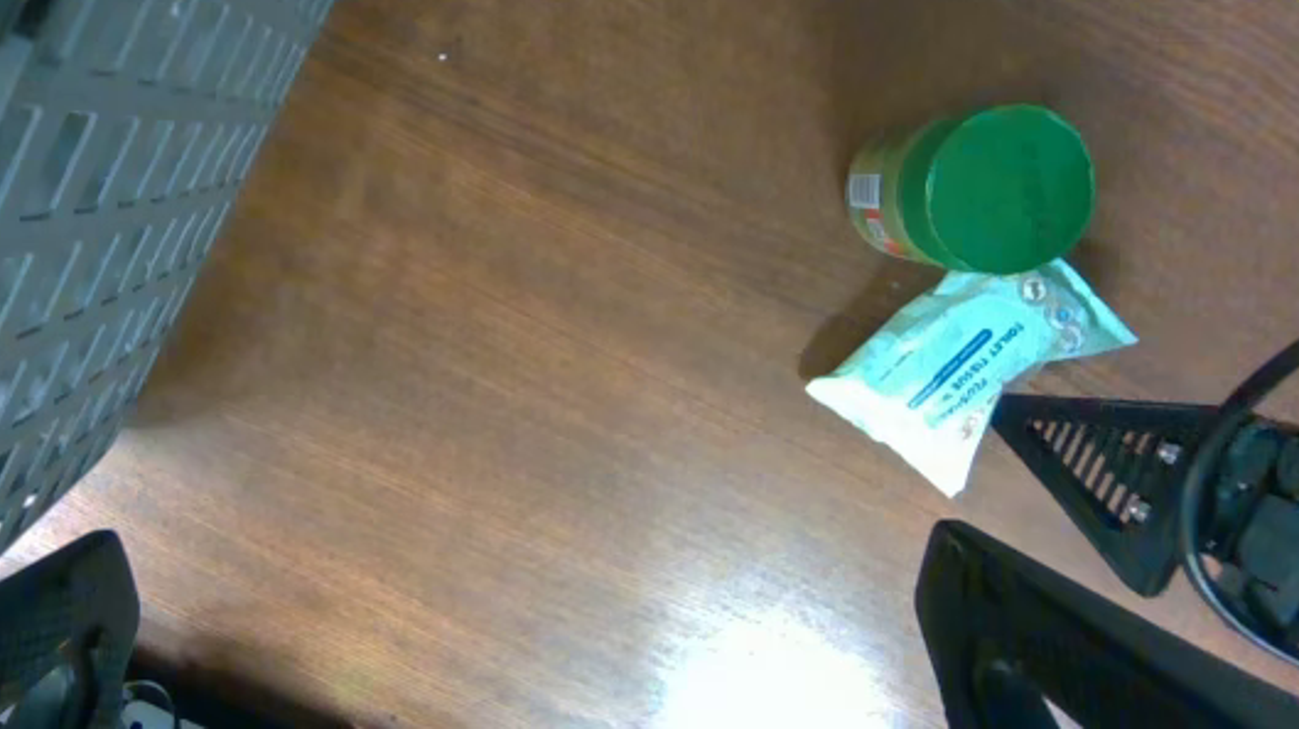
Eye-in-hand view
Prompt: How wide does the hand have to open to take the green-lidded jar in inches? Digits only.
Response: 2.3

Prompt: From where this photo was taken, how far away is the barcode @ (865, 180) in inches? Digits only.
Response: 14.2

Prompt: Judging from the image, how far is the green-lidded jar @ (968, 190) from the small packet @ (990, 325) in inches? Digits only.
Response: 3.2

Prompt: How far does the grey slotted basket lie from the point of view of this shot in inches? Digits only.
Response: 7.2

